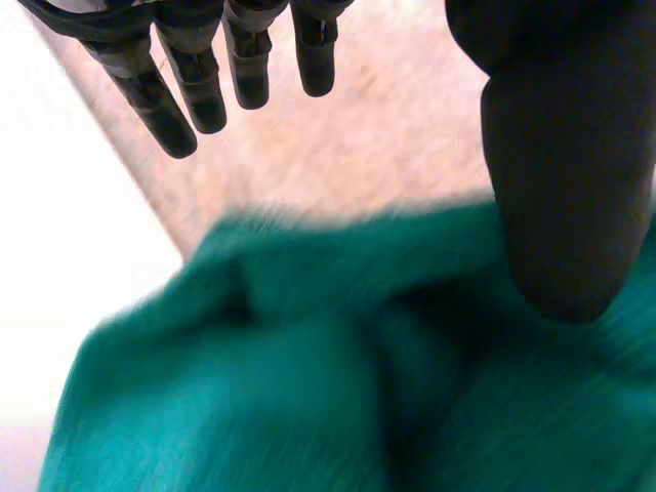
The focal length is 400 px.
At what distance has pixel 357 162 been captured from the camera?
509 mm

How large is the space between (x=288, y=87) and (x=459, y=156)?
0.232 meters

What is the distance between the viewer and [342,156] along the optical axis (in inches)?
20.01

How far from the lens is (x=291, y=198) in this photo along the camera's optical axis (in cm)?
51.2

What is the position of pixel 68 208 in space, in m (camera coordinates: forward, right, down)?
(0.498, -0.325, -0.051)

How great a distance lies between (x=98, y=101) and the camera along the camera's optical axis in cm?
50.4

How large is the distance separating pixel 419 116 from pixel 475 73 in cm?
8.7

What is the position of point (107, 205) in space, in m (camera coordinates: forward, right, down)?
(0.505, -0.280, -0.055)

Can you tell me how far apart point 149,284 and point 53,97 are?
258 mm

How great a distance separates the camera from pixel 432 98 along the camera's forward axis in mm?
503

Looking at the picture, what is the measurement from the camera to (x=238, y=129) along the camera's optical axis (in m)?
0.506

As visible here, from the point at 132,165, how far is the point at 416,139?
0.361 meters

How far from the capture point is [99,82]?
0.502 metres

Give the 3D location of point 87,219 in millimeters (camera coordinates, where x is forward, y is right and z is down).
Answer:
(502, -303, -37)

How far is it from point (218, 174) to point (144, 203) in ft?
0.335

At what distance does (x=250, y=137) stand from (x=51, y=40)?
0.274 metres

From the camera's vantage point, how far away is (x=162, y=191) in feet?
1.678

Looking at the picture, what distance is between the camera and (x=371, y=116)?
505 mm
